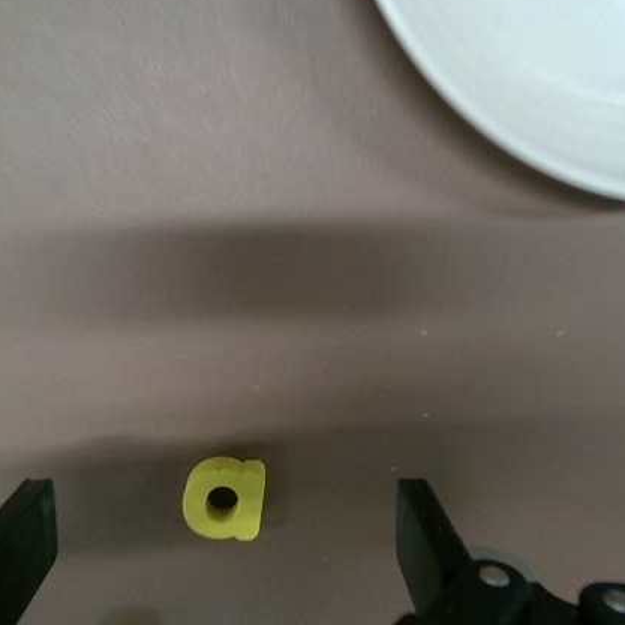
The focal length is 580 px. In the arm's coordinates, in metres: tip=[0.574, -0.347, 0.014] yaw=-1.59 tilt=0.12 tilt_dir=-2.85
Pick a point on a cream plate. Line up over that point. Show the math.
Cream plate: at (577, 29)
Where the gripper would land: (229, 445)
Offset right in the picture: about 0.105 m
Offset up in the picture: about 0.128 m
Picture right, in the arm's axes = (cos(yaw), sin(yaw)) = (cos(-1.59), sin(-1.59)) = (-0.019, -1.000)
Picture up, in the arm's axes = (-sin(yaw), cos(yaw)) = (1.000, -0.019)
Move = offset right * picture right + offset up * picture up = 0.105 * (-0.019, -1.000) + 0.128 * (1.000, -0.019) = (0.126, -0.107) m
New position = tip + move = (0.574, -0.347) + (0.126, -0.107) = (0.700, -0.454) m
Distance to move = sqrt(0.126^2 + (-0.107)^2) = 0.165 m
Lined up before moving (within 0.02 m)? 0.165 >= 0.02, so no
